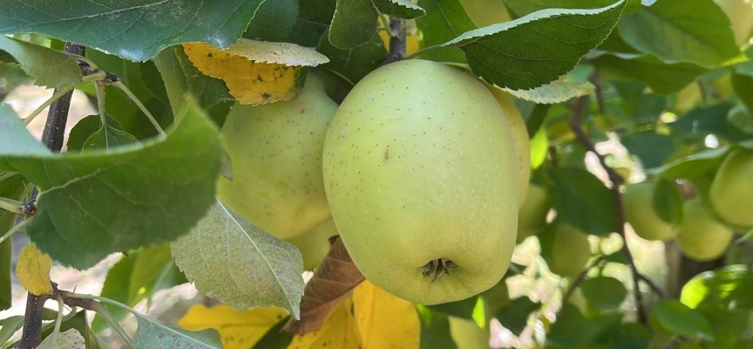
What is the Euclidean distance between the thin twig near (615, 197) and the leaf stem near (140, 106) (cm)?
38.2
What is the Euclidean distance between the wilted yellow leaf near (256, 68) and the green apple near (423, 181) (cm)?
8.0
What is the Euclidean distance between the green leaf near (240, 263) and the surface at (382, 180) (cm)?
6.6
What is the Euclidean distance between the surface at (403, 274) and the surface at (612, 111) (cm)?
51.8
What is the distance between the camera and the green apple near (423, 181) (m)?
0.295
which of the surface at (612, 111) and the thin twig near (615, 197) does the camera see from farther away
surface at (612, 111)
